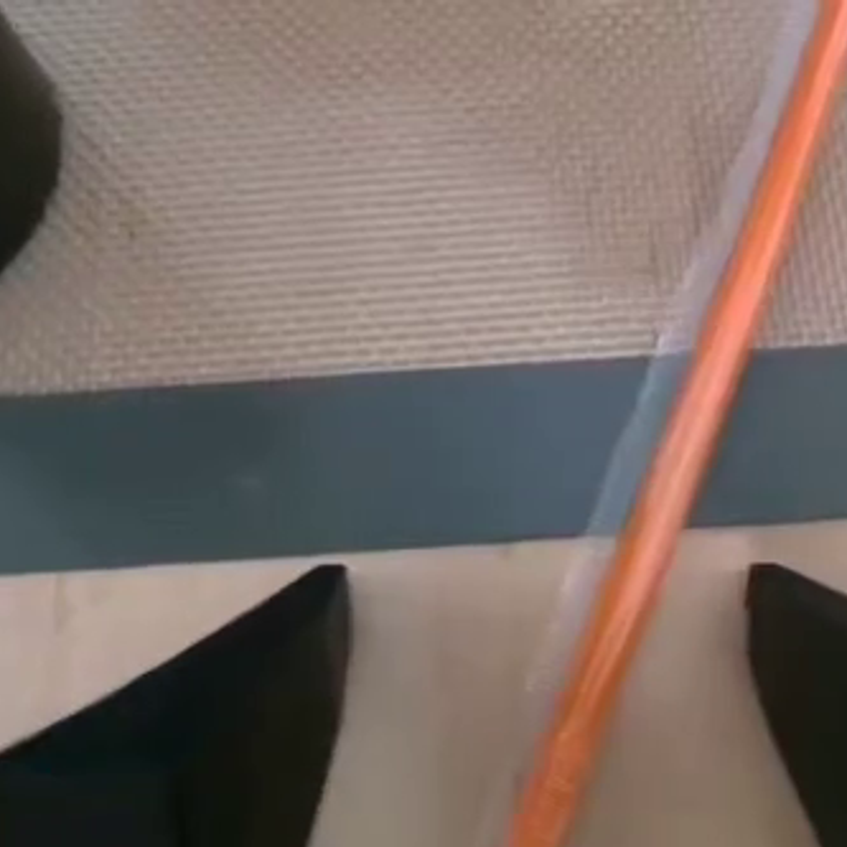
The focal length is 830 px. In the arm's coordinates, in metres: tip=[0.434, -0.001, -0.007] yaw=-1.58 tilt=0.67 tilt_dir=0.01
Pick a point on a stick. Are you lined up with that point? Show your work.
Stick: at (662, 520)
Going straight down, the gripper lands at: (555, 611)
Error right in the picture ≈ 0.014 m
Error up in the picture ≈ 0.011 m
Picture right, in the arm's axes = (cos(yaw), sin(yaw)) = (cos(-1.58), sin(-1.58)) = (-0.009, -1.000)
Picture up, in the arm's axes = (-sin(yaw), cos(yaw)) = (1.000, -0.009)
Move = error right × picture right + error up × picture up = 0.014 × (-0.009, -1.000) + 0.011 × (1.000, -0.009) = (0.011, -0.014) m
New position = tip + move = (0.434, -0.001) + (0.011, -0.014) = (0.445, -0.015) m
Distance to move = √(0.011² + (-0.014)²) = 0.018 m
Lined up (within 0.02 m)? 0.018 < 0.02, so yes
